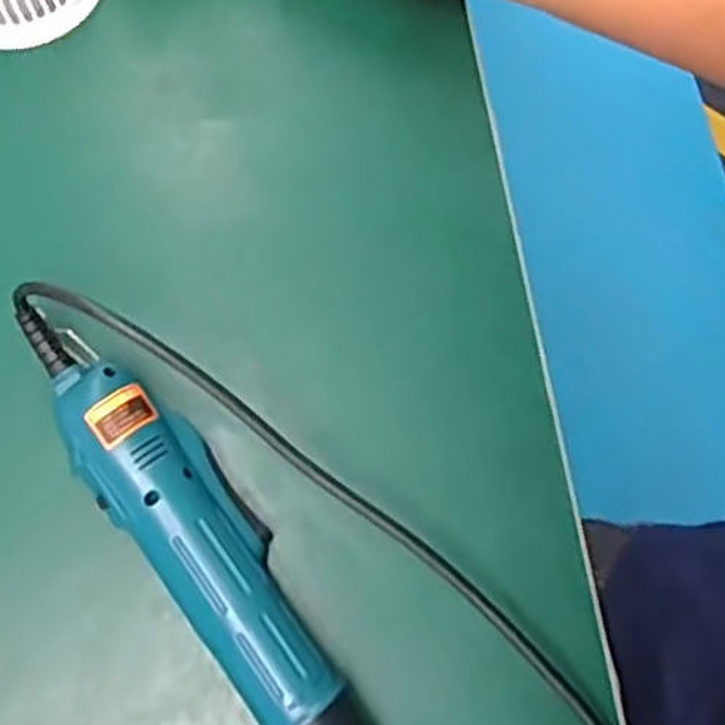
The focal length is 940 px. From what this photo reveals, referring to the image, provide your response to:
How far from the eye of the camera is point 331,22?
0.459 meters

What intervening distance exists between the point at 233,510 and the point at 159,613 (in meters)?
0.055

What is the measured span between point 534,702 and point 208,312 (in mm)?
206

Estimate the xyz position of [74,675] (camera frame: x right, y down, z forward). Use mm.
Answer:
(-116, 120, 407)

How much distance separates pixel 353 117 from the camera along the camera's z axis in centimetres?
45.4

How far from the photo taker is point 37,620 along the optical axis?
0.413m

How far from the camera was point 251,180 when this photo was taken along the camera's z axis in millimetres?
448

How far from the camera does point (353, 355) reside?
0.431 m

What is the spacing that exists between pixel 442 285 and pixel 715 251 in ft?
2.792

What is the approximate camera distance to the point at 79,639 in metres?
0.410

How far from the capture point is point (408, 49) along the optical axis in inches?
17.91

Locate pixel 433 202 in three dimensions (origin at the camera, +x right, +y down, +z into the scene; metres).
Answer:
(0.034, -0.078, 0.447)

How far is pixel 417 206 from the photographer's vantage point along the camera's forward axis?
44.7cm

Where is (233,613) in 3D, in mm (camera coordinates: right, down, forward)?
(-49, 89, 375)

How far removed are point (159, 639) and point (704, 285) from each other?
0.926m

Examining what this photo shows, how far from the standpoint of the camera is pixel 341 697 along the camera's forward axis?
14.87 inches
